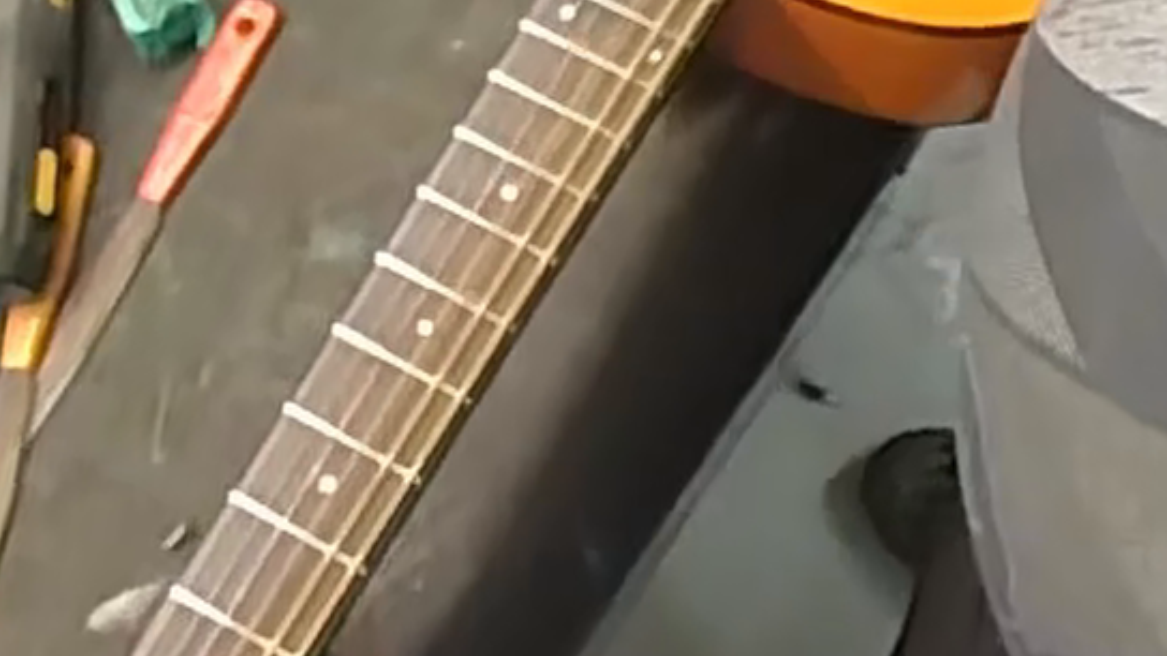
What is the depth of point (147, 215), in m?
0.628
